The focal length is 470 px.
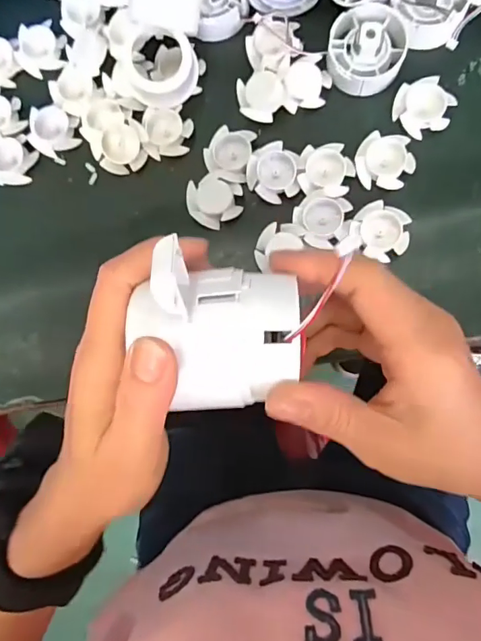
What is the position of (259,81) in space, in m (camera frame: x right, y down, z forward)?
(0.014, -0.176, 0.345)

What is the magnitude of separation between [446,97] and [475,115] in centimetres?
2.8

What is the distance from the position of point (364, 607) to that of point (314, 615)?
0.02m

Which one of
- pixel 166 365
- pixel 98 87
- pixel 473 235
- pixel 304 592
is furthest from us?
pixel 98 87

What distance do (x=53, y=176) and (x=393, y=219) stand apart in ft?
0.86

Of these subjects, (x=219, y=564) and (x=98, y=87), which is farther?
(x=98, y=87)

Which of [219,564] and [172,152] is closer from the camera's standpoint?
[219,564]

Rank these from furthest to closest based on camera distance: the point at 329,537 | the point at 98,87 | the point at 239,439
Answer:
the point at 239,439, the point at 98,87, the point at 329,537

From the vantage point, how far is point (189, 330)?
178 millimetres

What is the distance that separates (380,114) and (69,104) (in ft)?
0.77

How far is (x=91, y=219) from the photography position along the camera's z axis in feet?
1.18

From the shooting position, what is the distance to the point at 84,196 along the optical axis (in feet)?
1.19

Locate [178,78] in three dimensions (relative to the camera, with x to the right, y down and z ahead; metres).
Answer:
(-0.044, -0.171, 0.331)

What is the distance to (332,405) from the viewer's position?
0.602 feet

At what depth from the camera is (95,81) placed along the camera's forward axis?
1.187 feet

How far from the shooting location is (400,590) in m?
0.22

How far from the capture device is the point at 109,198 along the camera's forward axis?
0.36 m

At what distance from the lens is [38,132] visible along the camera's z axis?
36.5cm

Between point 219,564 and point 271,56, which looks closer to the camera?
point 219,564

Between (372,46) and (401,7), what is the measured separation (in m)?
0.04

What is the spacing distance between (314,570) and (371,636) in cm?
4.4

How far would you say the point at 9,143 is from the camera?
0.36 meters

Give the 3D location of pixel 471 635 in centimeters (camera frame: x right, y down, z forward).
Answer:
(9.6, 13.1, 19.4)
